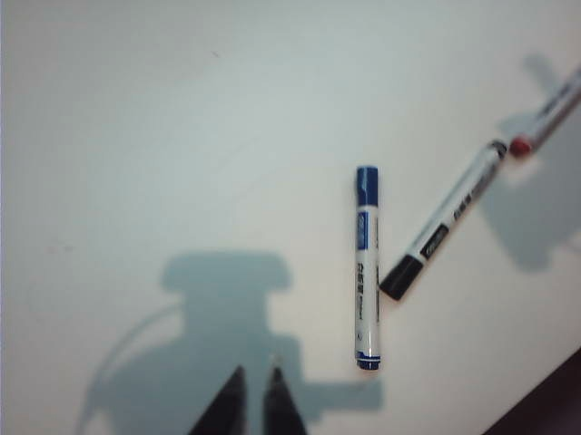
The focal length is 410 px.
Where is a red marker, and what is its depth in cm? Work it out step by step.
Pixel: (556, 111)
Opposite edges: (542, 108), (558, 123)
Span in pixels = √((558 − 542)² + (123 − 108)²) = 22 px
Real span ≈ 1.7 cm
Depth = focal length × real span / span in pixels = 410 × 1.7 / 22 = 31.7 cm
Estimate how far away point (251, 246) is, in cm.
30.5
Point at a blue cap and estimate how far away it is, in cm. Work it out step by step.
Pixel: (366, 172)
Opposite edges: (367, 166), (367, 204)
Span in pixels = 204 − 166 = 38 px
Real span ≈ 2.9 cm
Depth = focal length × real span / span in pixels = 410 × 2.9 / 38 = 31.3 cm
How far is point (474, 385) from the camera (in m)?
0.280
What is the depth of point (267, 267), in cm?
30.1
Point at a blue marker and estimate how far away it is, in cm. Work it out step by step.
Pixel: (368, 357)
Opposite edges: (367, 167), (367, 369)
Span in pixels = 369 − 167 = 202 px
Real span ≈ 14.2 cm
Depth = focal length × real span / span in pixels = 410 × 14.2 / 202 = 28.8 cm
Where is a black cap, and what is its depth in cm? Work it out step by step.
Pixel: (402, 275)
Opposite edges: (387, 294), (414, 258)
Span in pixels = √((414 − 387)² + (294 − 258)²) = 45 px
Real span ≈ 3.2 cm
Depth = focal length × real span / span in pixels = 410 × 3.2 / 45 = 29.2 cm
